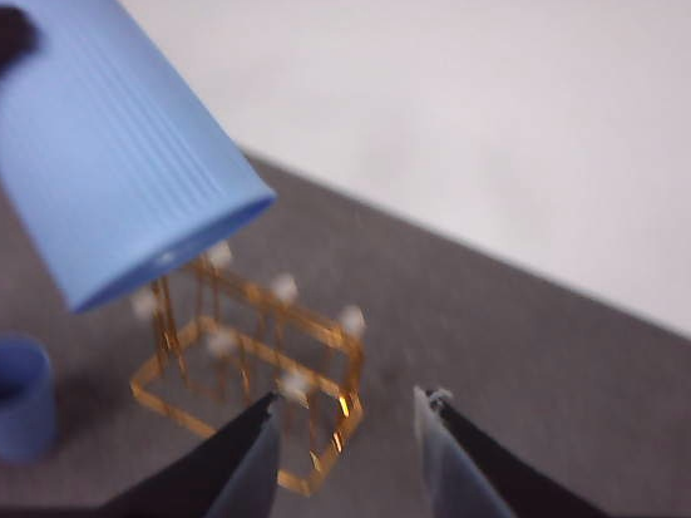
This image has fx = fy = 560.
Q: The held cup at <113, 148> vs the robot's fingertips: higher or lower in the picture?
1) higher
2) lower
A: 1
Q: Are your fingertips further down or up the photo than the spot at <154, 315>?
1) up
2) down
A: 2
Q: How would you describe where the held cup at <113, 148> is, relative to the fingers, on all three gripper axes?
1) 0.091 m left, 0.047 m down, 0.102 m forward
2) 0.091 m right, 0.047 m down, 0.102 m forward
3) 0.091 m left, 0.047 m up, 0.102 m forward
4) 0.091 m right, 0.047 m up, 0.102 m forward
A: 3
